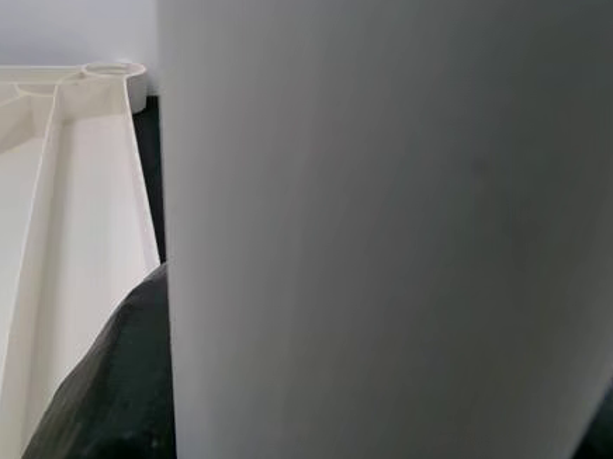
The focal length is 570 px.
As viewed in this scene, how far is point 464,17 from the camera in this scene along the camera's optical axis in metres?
0.042

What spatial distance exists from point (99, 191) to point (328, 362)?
0.980 feet

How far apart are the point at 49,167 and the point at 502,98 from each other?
0.355m

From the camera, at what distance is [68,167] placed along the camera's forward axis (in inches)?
14.16

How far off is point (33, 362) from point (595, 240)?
0.195m

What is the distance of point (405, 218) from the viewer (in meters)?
0.049

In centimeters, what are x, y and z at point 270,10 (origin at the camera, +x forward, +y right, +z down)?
(4.7, -0.3, -1.9)

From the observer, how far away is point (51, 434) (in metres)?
0.059

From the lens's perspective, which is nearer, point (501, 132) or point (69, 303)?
point (501, 132)

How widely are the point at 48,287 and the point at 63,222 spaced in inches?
2.47

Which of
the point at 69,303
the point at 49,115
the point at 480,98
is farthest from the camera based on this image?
the point at 49,115

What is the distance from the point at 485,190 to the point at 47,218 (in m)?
0.293

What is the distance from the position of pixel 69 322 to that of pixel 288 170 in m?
0.191

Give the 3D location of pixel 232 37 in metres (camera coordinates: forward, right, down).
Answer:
(0.050, -0.007, -0.017)

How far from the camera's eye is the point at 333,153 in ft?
0.160

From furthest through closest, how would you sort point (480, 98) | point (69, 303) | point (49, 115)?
point (49, 115) > point (69, 303) > point (480, 98)

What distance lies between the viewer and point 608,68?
0.044 meters

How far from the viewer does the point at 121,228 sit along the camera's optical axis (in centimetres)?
28.6

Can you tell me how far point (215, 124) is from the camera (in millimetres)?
54

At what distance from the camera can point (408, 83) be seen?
45 mm

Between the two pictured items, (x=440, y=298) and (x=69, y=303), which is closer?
(x=440, y=298)

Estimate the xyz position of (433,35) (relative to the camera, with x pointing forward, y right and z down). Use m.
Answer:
(0.043, 0.010, -0.015)

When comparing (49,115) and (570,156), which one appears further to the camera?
(49,115)
